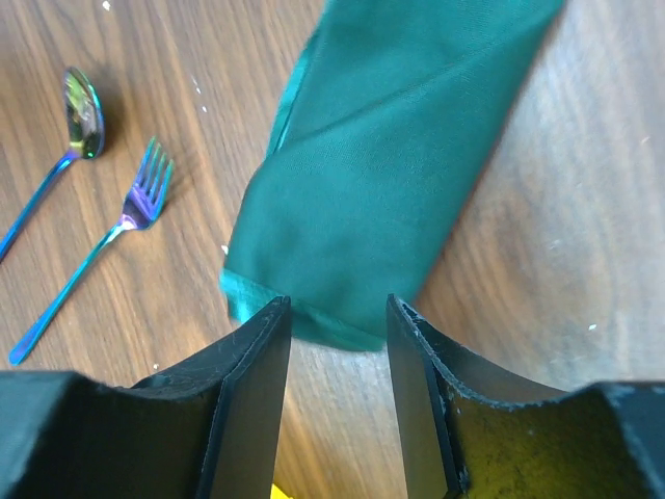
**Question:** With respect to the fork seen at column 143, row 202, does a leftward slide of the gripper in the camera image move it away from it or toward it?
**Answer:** Toward it.

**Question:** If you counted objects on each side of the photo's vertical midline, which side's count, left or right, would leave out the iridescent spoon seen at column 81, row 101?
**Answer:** Right.

